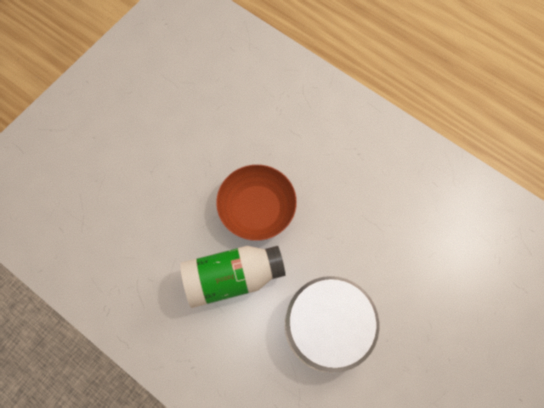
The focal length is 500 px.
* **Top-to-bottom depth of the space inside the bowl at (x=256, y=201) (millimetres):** 19 millimeters
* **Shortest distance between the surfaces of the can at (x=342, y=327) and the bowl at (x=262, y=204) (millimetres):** 55 millimeters
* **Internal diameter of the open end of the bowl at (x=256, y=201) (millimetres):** 78 millimeters
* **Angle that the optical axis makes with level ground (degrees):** 71°
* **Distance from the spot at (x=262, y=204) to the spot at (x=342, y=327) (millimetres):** 150 millimeters
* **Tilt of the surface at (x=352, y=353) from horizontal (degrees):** 0°
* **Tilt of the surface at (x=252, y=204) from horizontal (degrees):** 0°
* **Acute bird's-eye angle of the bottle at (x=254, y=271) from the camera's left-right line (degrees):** 15°
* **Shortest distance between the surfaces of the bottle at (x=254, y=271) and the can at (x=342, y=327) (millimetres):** 18 millimeters
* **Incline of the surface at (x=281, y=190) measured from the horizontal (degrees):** 42°
